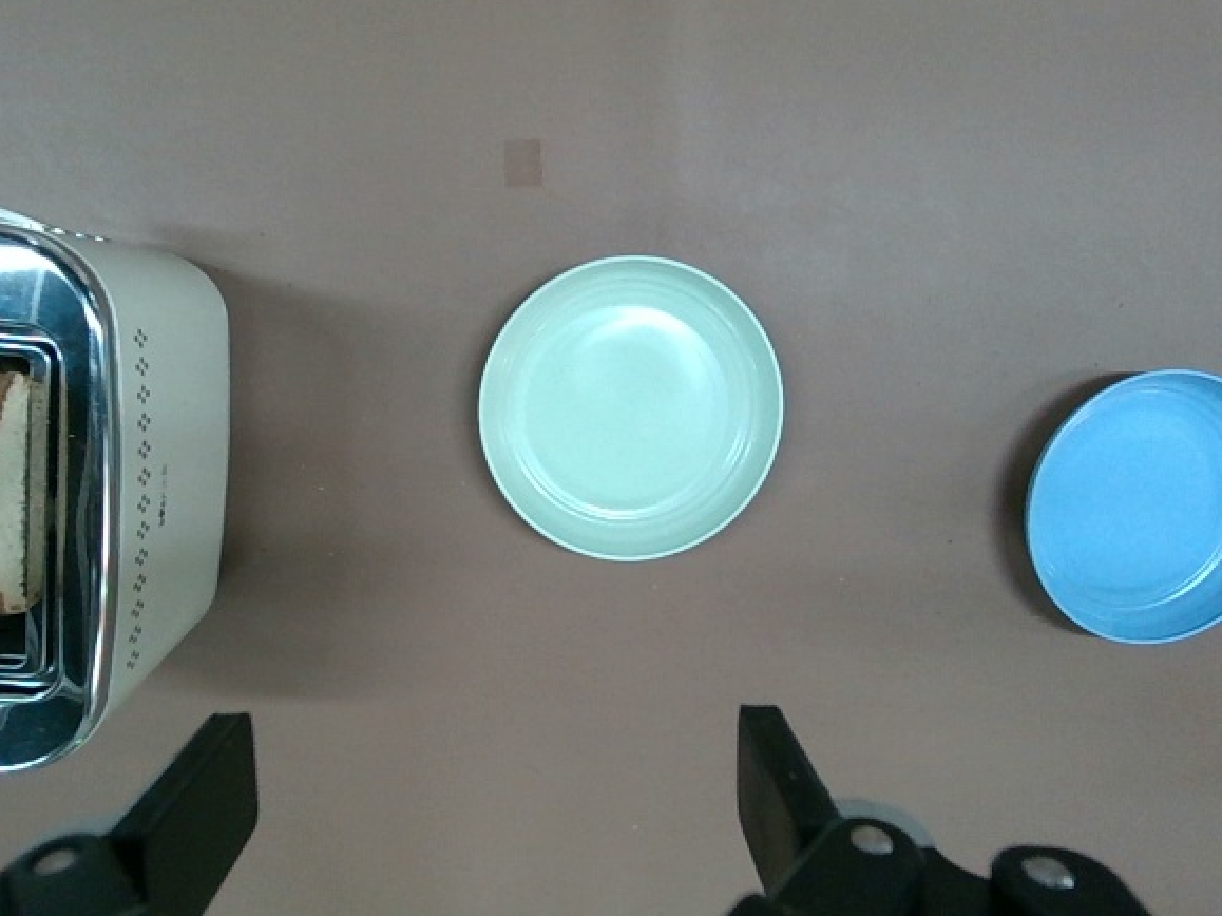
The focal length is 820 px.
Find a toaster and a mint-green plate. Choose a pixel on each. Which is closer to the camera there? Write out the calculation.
Toaster: at (47, 509), depth ~ 35.4 cm
Mint-green plate: at (634, 376), depth ~ 54.6 cm
Comparison: 35.4 < 54.6
Answer: toaster
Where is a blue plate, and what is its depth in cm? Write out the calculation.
Position in the image: (1125, 492)
Edge pixels: (1123, 380), (1123, 640)
Span in pixels = 640 - 380 = 260 px
True span ~ 18.9 cm
Distance = focal length * true span / span in pixels = 820 * 18.9 / 260 = 59.6 cm
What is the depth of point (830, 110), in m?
0.542
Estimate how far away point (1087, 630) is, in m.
0.603
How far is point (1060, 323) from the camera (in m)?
0.572
